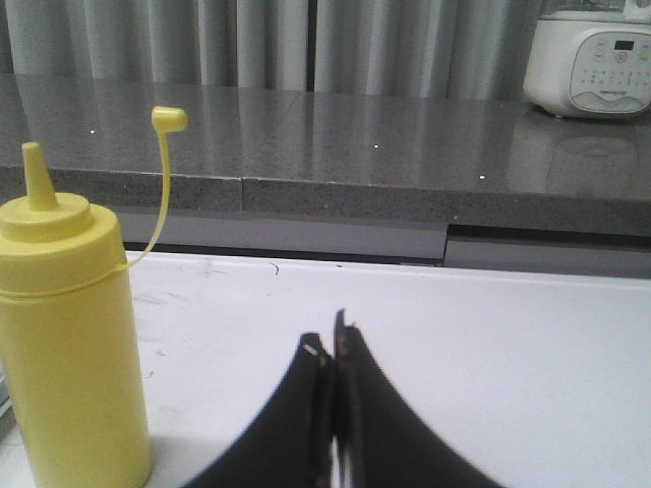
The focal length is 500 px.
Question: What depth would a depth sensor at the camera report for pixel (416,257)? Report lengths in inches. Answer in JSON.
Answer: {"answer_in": 21.9}

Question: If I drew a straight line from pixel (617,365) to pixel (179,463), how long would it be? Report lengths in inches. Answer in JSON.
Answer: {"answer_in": 13.4}

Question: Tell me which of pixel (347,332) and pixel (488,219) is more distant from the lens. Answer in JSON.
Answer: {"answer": "pixel (488,219)"}

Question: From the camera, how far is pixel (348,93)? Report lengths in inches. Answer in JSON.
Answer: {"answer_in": 42.9}

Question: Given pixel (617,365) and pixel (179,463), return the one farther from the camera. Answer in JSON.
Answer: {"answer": "pixel (617,365)"}

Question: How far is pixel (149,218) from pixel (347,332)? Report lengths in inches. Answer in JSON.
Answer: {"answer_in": 19.1}

